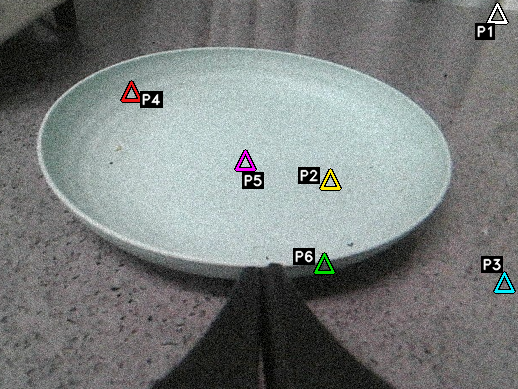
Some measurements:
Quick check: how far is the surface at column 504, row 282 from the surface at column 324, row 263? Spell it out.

Nine centimetres.

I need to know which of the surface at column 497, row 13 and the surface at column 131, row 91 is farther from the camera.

The surface at column 497, row 13.

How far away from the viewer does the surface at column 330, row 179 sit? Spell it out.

Twenty-two centimetres.

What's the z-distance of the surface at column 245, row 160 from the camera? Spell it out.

Twenty-three centimetres.

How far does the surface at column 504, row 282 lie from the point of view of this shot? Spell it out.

Eighteen centimetres.

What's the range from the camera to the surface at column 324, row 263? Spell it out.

Fifteen centimetres.

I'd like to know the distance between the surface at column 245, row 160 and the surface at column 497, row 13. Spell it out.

Forty-seven centimetres.

